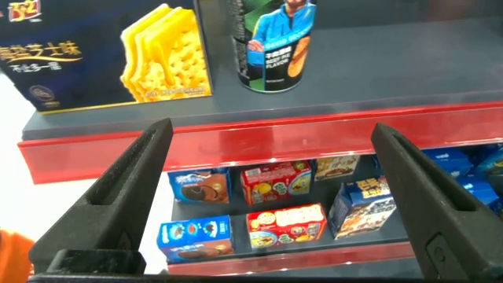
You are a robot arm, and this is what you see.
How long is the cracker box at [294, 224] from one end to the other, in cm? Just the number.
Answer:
14.2
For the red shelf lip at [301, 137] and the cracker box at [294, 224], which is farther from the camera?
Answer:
cracker box
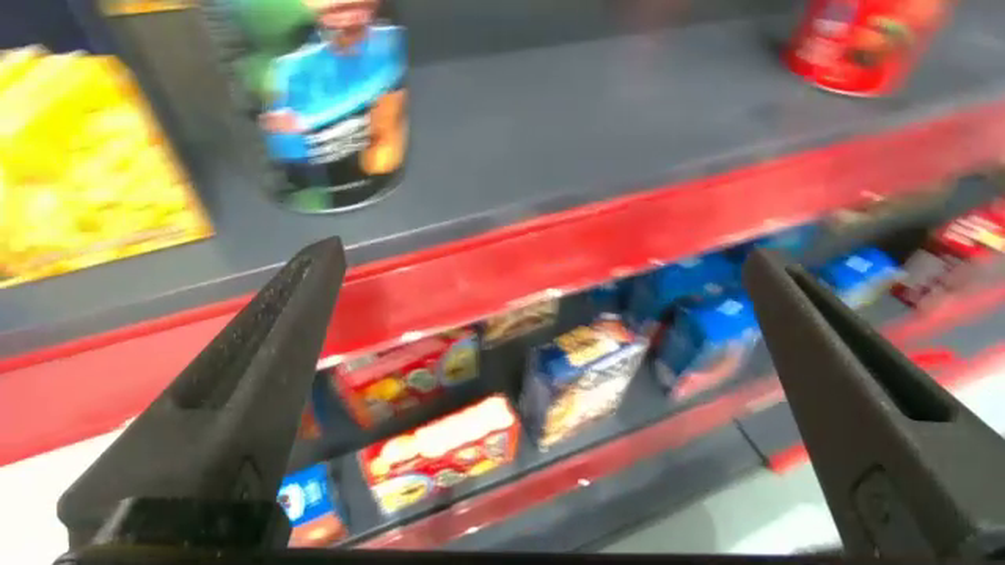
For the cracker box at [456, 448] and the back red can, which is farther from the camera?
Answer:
cracker box
